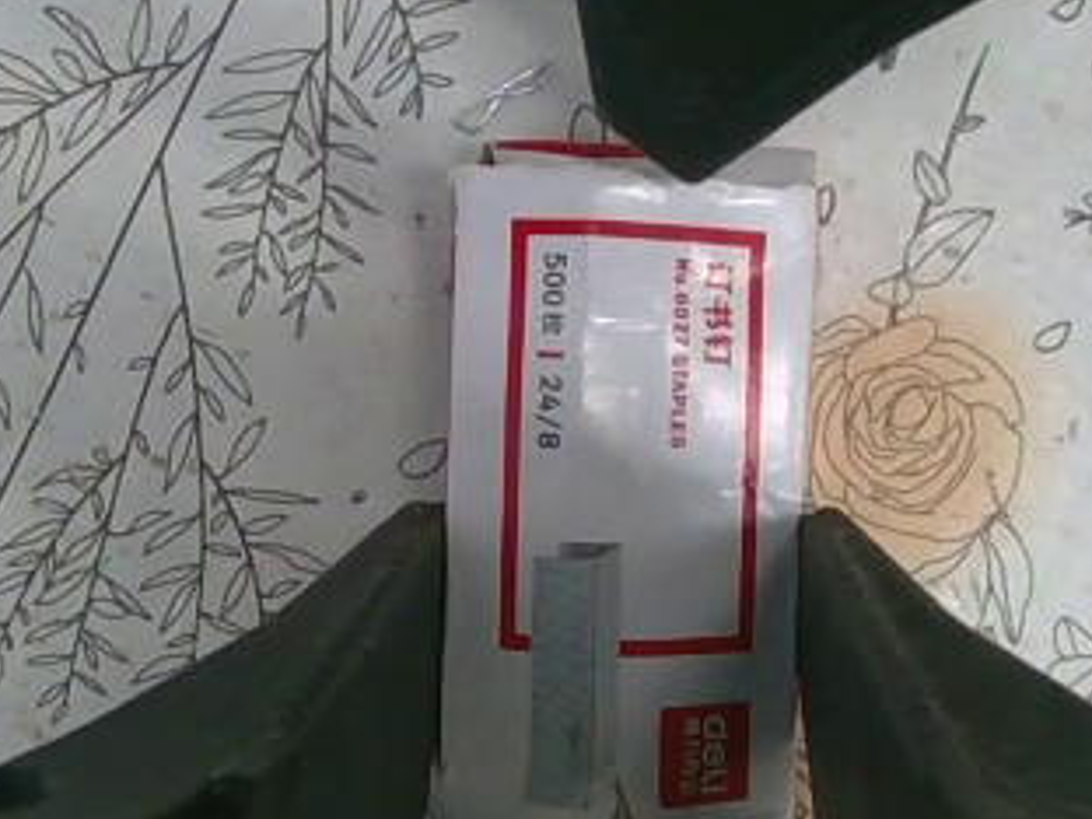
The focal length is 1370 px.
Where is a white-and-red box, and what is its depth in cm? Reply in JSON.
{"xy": [631, 327], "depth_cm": 13.4}
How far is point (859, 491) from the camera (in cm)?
15.3
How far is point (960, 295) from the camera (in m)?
0.15
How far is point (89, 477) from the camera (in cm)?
15.0
